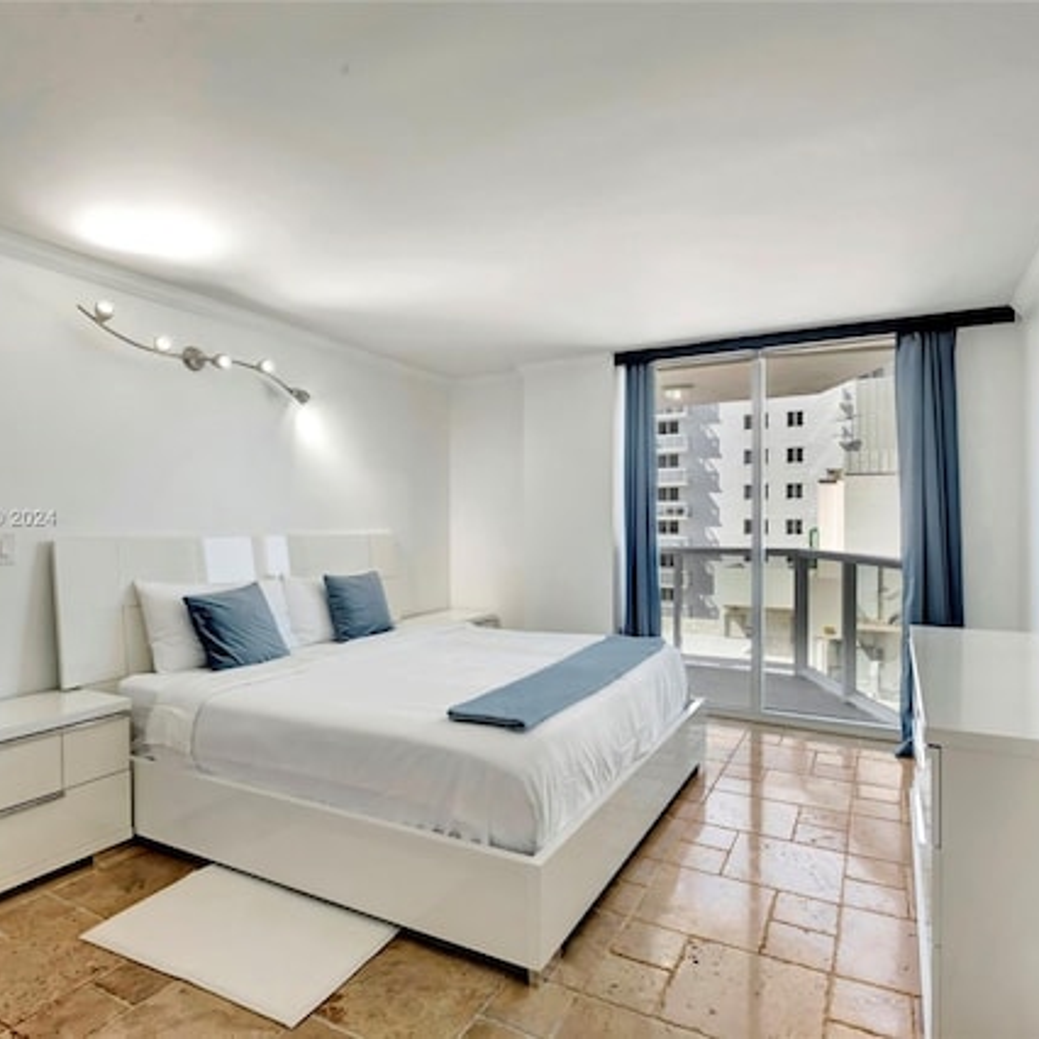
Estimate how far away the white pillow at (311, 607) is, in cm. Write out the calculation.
Edge pixels: (301, 577), (315, 644)
Actual size: about 38.6 cm
Apparent size = sqrt((315 - 301)^2 + (644 - 577)^2) = 68 px
Focal length: about 690 px
Distance from the camera = focal length * actual size / apparent size = 690 * 38.6 / 68 = 391.7 cm
